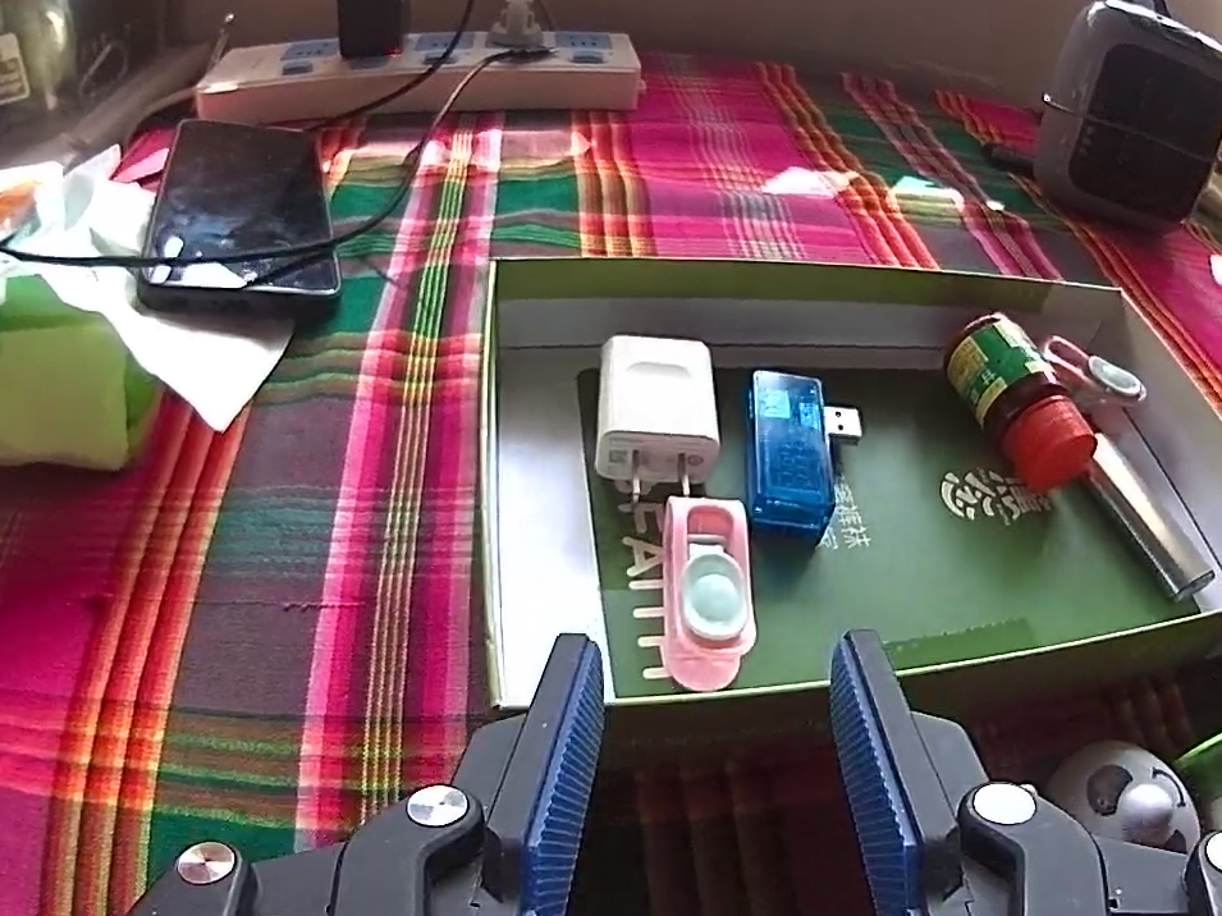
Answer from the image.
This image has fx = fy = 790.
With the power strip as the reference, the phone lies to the left in the picture.
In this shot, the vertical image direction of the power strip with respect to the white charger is up.
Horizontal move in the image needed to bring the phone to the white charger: right.
